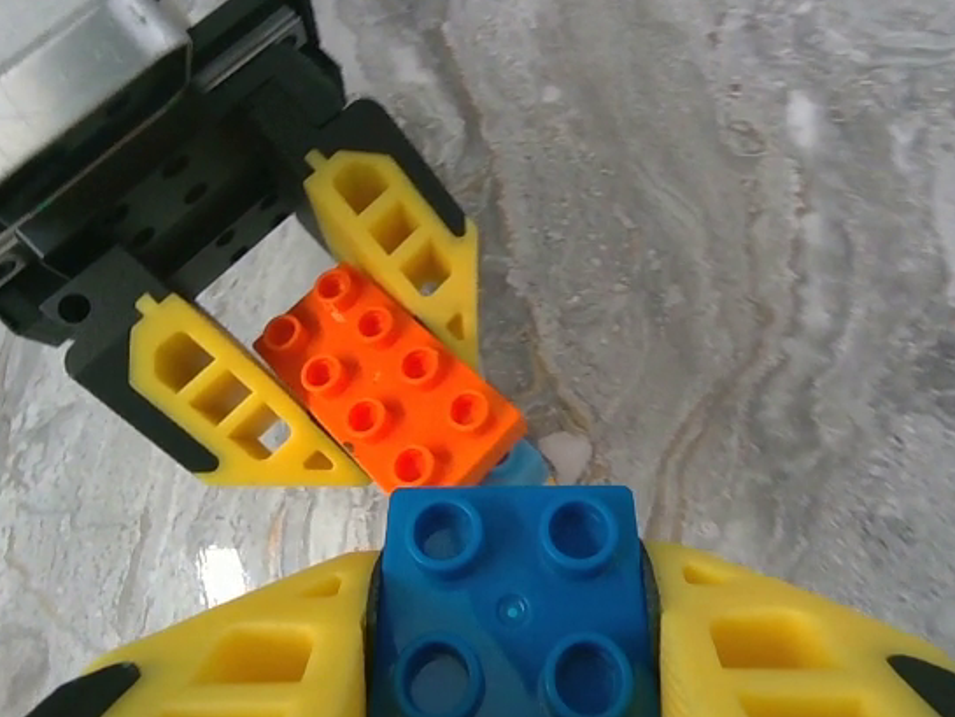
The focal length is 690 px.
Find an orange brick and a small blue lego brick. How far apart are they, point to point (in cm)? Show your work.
Orange brick: at (419, 419), depth ≈ 14.7 cm
Small blue lego brick: at (512, 631), depth ≈ 7.7 cm
Offset across the image ≈ 2.4 cm
Depth offset = 14.7 − 7.7 = 7.0 cm
Straight-line distance = √(offset across the image² + depth offset²) = √(2.4² + 7.0²) = 7.4 cm
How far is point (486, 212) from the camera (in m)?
0.305
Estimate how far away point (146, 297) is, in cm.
14.3
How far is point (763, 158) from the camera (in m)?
0.289
